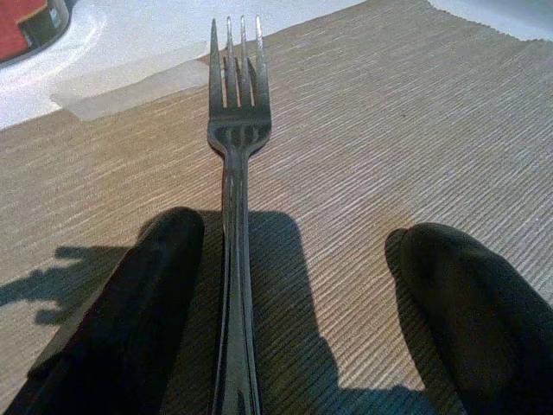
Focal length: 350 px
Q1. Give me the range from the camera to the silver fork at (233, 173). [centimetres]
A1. 12.5 cm.

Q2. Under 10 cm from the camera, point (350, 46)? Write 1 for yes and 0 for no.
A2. 0

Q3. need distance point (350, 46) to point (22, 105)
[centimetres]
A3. 16.6 cm.

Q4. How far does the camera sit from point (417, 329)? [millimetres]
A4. 92 mm.

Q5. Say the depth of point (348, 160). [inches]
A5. 5.2 in.

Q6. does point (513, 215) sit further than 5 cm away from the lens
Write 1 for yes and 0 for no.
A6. 1

